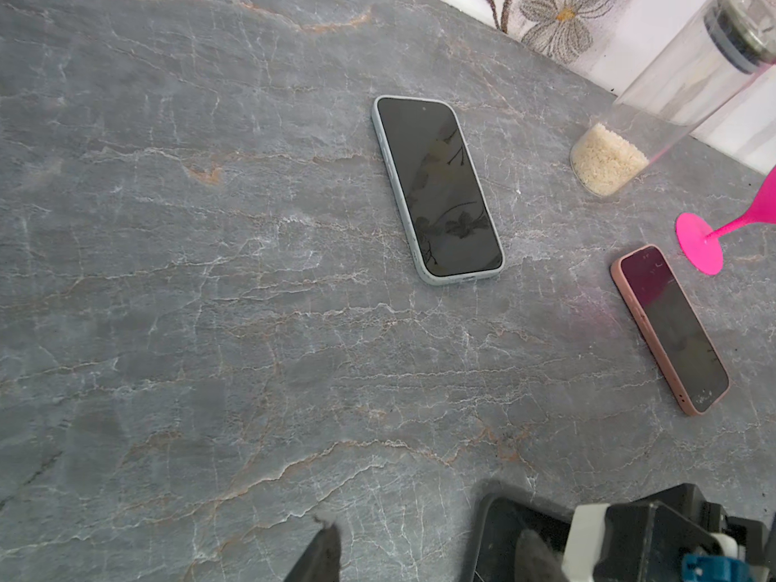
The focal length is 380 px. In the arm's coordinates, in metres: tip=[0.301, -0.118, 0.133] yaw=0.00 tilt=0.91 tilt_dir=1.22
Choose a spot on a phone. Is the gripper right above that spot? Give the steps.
Phone: at (452, 235)
Spot straight below the gripper: (330, 517)
Gap right in the picture ≈ 0.072 m
Gap up in the picture ≈ 0.178 m
Picture right, in the arm's axes = (cos(yaw), sin(yaw)) = (cos(0.00), sin(0.00)) = (1.000, 0.000)
Picture up, in the arm's axes = (-sin(yaw), cos(yaw)) = (0.000, 1.000)
Move = gap right × picture right + gap up × picture up = 0.072 × (1.000, 0.000) + 0.178 × (0.000, 1.000) = (0.072, 0.178) m
Target = tip + move = (0.301, -0.118) + (0.072, 0.178) = (0.373, 0.060) m
Distance to move = √(0.072² + 0.178²) = 0.192 m
Lined up (within 0.02 m)? 0.192 ≥ 0.02, so no
